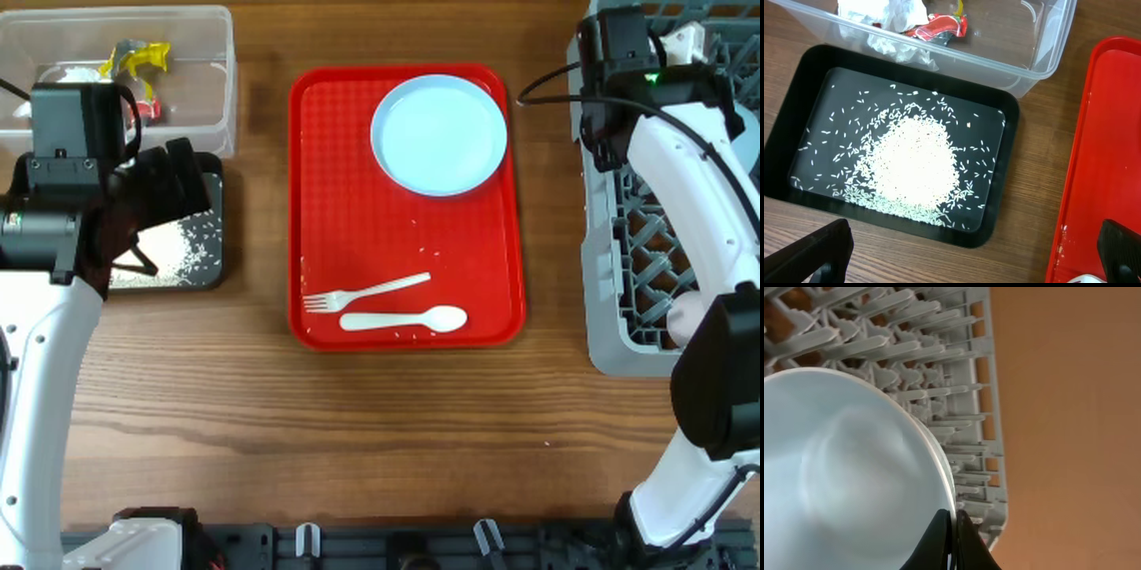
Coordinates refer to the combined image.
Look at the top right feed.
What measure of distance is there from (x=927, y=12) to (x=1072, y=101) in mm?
245

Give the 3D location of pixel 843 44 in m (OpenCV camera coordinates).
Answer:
(-0.142, -0.127, 0.349)

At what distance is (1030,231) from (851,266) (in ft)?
0.732

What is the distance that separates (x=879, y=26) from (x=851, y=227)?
0.831 ft

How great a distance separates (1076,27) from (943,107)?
0.778 ft

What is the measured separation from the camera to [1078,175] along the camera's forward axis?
32.6 cm

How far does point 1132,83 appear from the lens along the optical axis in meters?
0.347

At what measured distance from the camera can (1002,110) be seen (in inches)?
13.22

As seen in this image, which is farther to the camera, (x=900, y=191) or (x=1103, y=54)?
(x=1103, y=54)

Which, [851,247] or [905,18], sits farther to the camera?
[905,18]

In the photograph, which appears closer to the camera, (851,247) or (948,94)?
(851,247)

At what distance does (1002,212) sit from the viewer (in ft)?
1.056

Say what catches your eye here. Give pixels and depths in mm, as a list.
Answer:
- black bin [773,157]: 322 mm

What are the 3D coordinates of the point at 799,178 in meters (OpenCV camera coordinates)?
(-0.191, 0.047, 0.339)

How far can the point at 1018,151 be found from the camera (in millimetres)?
336

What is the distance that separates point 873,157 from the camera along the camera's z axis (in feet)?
1.106

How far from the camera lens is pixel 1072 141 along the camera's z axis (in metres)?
0.336

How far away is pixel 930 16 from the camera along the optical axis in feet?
1.162
